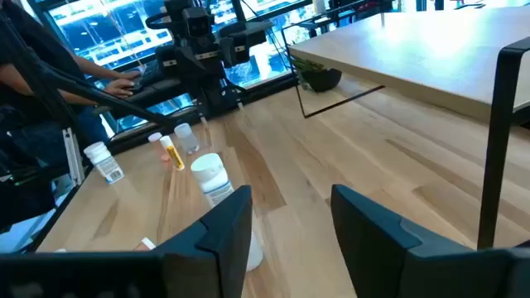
Laterally, the white cap seen at (207, 165) lies away from the gripper tips by 4 inches left.
Along where the gripper points, the separation between its tips and the white cap seen at (207, 165) is 8 inches.
